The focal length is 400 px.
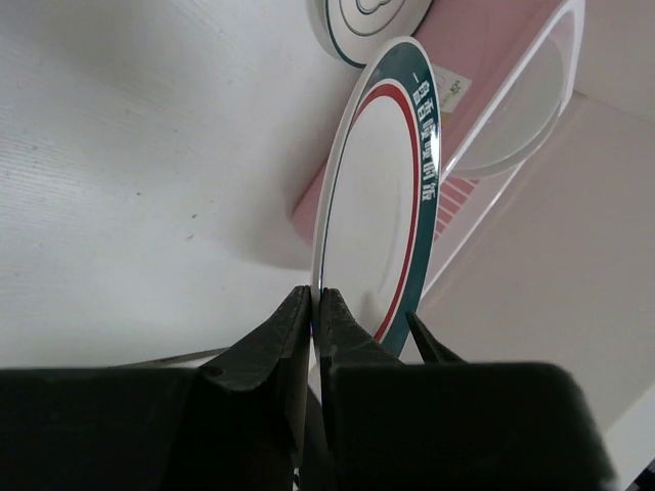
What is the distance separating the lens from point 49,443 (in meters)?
0.030

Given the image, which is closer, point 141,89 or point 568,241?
point 141,89

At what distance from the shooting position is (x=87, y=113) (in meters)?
0.268

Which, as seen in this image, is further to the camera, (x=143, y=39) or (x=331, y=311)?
(x=143, y=39)

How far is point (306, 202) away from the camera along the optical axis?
1.665 feet

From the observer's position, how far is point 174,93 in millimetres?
304

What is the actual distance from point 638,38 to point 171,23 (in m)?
0.640

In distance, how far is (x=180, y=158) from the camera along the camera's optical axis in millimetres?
345

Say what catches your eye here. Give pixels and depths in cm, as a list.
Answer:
- green-rimmed plate (374, 205): 20.1 cm

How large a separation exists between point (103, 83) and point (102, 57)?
0.016m

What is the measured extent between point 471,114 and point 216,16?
0.829 feet

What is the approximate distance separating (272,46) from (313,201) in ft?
0.648

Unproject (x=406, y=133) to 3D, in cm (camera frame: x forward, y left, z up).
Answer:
(20.3, -3.9, 6.0)

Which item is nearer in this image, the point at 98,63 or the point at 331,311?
the point at 331,311

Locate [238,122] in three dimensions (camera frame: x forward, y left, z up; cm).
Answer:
(36.6, 8.4, 11.8)

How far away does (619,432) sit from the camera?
72.8 centimetres

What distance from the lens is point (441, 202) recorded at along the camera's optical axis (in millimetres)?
695

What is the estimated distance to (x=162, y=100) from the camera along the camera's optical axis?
300 mm
